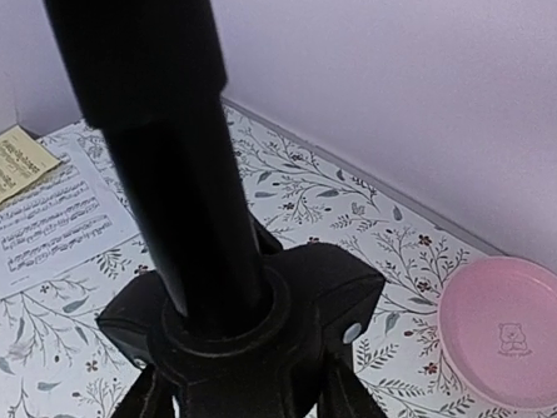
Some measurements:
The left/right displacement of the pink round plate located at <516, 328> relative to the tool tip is 306 mm right.
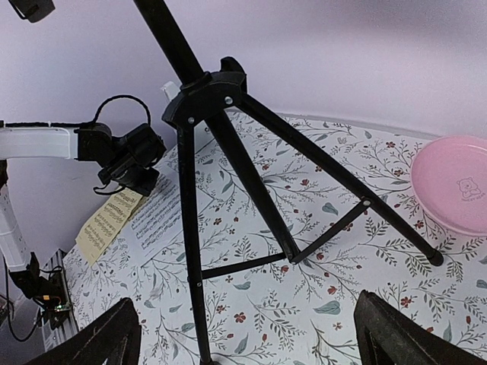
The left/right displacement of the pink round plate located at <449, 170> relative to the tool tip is 324 mm right.
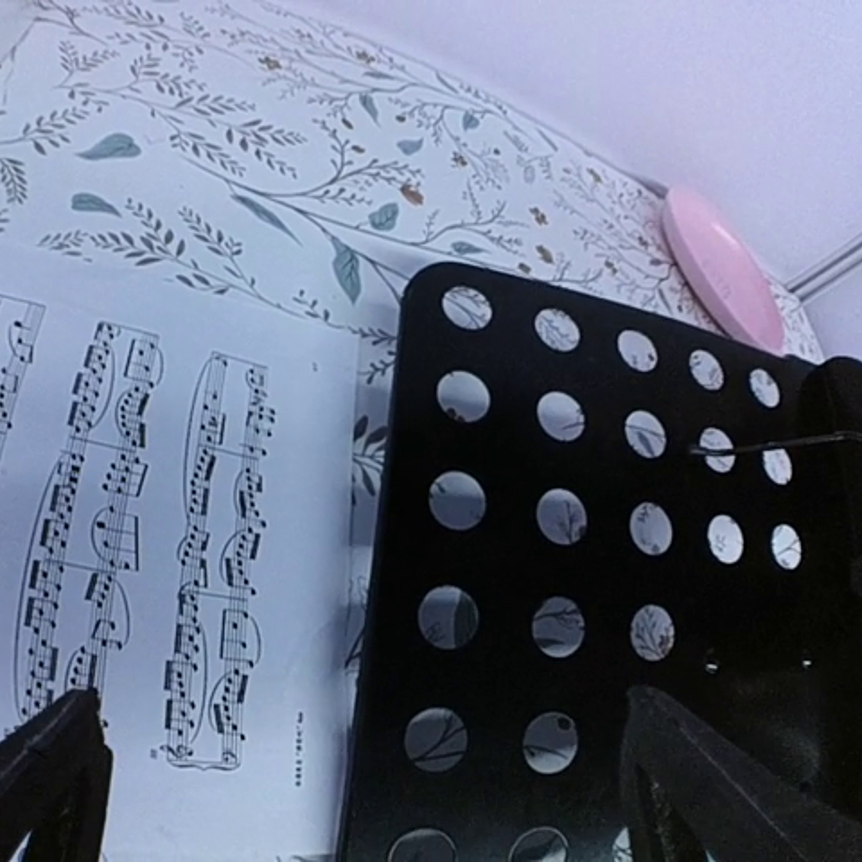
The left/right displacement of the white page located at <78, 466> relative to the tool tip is 98 mm left.
